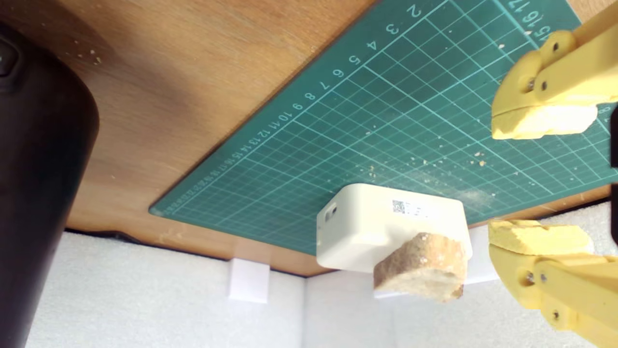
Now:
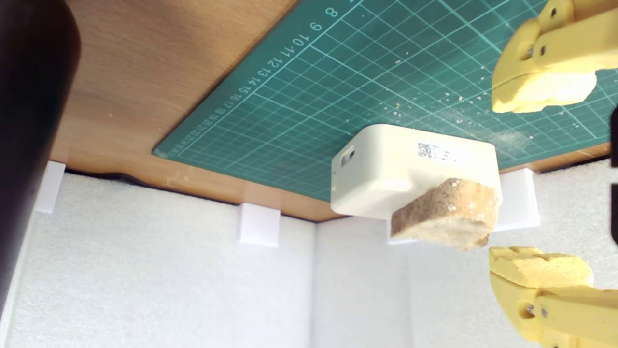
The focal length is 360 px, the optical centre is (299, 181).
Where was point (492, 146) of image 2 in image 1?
[460, 202]
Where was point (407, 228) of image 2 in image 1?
[388, 280]
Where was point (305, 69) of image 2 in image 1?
[289, 139]
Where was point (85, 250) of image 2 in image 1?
[76, 308]
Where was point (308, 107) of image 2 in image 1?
[293, 169]
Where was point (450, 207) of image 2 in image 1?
[421, 259]
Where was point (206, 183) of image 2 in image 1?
[198, 240]
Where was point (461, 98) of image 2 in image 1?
[426, 162]
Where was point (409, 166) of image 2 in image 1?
[385, 221]
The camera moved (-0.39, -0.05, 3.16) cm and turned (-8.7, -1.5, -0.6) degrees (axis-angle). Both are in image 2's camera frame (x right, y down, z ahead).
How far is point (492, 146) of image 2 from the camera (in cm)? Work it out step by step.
Same point in image 1: (460, 202)
Lens distortion: small
With the camera's turn undone = (460, 202) rotated by (8.7, 1.5, 0.6) degrees = (472, 149)
Shift in x = 472 - 492 = -20 px
Pixels from centre = 472 - 299 = 173 px
Depth = (focal length × move right - pixels from centre × move ahead) / shift = (360 × (-0.39) - 173 × 3.16) / (-20) = (-140.4 - 546.68) / (-20) = -687.08 / (-20) = 34.4 cm
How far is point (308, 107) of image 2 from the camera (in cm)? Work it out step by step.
Same point in image 1: (293, 169)
Lens distortion: small
With the camera's turn undone = (293, 169) rotated by (8.7, 1.5, 0.6) degrees = (303, 114)
Shift in y = 114 - 107 = 7 px, too small to triangulate
Estimated depth ≈ 29.9 cm
